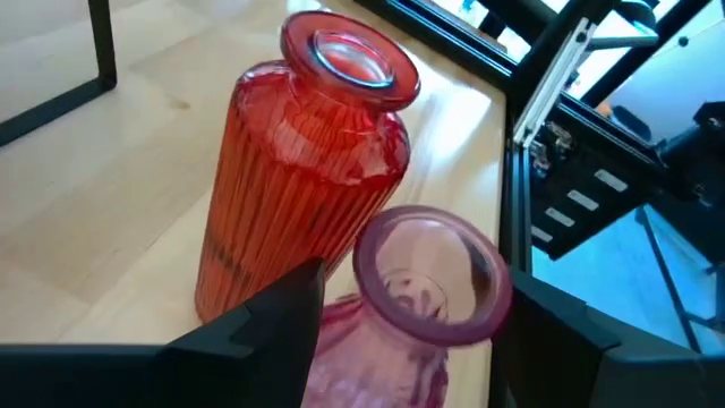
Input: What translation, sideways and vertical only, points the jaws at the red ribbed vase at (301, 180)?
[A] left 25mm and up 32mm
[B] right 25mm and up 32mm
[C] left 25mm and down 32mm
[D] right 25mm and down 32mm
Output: A
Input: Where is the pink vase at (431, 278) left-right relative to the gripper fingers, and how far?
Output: right 5mm
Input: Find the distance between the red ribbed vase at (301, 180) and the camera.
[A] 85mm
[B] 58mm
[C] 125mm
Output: A
